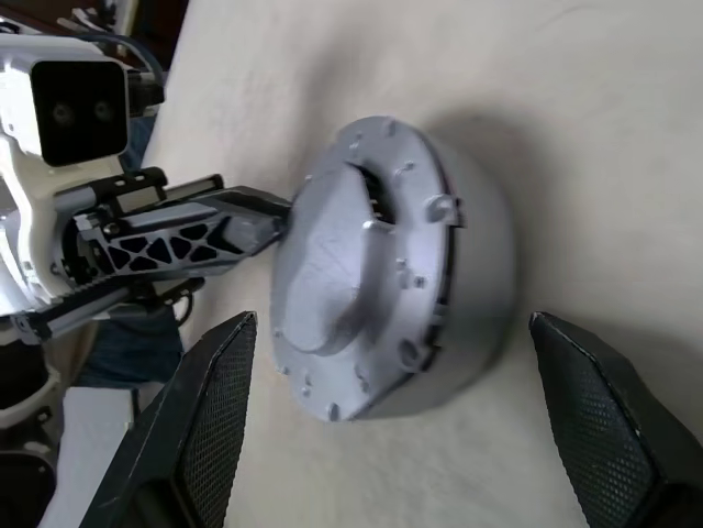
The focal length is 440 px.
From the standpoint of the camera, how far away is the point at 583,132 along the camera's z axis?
0.103 m

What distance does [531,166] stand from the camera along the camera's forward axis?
113mm

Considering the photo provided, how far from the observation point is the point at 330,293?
0.110m

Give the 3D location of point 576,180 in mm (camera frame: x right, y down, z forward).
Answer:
(55, -20, 102)

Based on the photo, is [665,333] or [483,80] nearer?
[665,333]

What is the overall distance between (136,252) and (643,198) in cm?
16.1

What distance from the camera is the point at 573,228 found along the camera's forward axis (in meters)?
0.101

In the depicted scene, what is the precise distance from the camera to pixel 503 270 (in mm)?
104

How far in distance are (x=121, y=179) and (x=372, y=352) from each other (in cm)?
12.7

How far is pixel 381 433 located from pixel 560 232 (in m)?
0.084

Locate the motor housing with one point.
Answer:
(472,286)

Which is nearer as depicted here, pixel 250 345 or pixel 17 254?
pixel 250 345

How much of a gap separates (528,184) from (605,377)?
56mm

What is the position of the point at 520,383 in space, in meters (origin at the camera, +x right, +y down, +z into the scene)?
(0.042, 0.029, 0.104)

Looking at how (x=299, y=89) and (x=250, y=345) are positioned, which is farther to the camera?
(x=299, y=89)

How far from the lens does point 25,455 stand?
24.8cm

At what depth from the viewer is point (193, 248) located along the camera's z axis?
157 millimetres

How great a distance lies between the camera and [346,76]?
0.667ft
